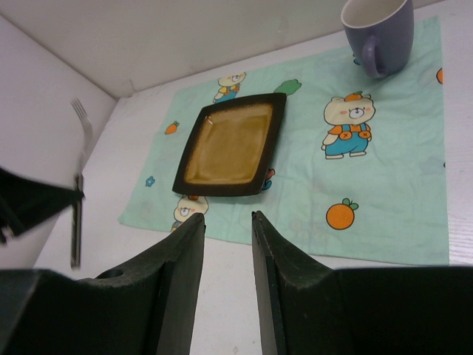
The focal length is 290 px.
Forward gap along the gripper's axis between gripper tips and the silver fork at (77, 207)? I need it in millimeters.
123 millimeters

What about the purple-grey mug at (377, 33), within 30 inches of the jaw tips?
yes

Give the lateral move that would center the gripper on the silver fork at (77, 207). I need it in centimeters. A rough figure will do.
left: 19 centimeters

